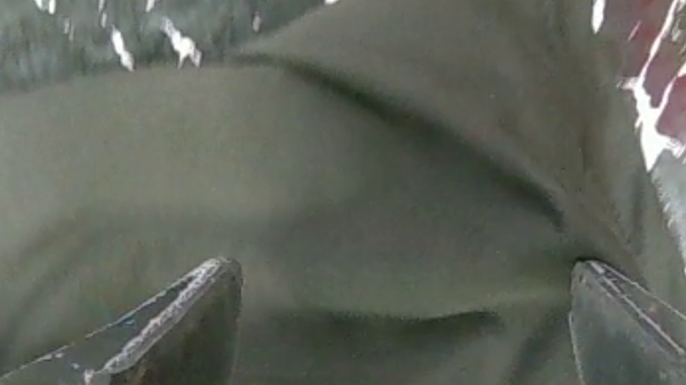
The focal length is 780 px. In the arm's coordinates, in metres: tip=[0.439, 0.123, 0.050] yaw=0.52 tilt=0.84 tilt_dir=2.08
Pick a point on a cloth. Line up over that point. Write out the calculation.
Cloth: at (408, 162)
Where the gripper would land: (400, 266)
Gap right in the image ≈ 0.003 m
Gap up in the image ≈ 0.023 m
Image right, in the arm's axes = (cos(yaw), sin(yaw)) = (cos(0.52), sin(0.52)) = (0.868, 0.497)
Image up, in the arm's axes = (-sin(yaw), cos(yaw)) = (-0.497, 0.868)
Move = gap right · image right + gap up · image up = 0.003 · (0.868, 0.497) + 0.023 · (-0.497, 0.868) = (-0.009, 0.021) m
Goal = tip + move = (0.439, 0.123) + (-0.009, 0.021) = (0.430, 0.144) m
Distance to move = √((-0.009)² + 0.021²) = 0.023 m
Lined up before moving (within 0.02 m)? 0.023 ≥ 0.02, so no
